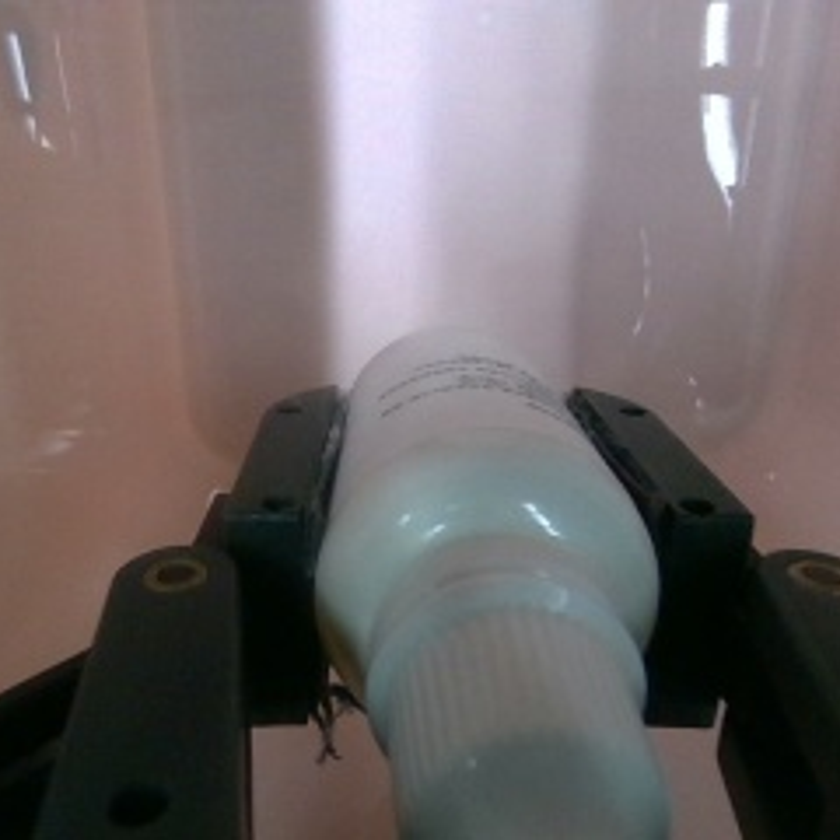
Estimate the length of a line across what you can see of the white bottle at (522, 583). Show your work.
True size ≈ 3.2 cm
Endpoints: (320, 593), (656, 578)
Apparent size = √((656 - 320)² + (593 - 578)²) = 336 px
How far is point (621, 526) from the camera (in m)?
0.072
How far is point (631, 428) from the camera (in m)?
0.093
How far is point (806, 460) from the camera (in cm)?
19.8
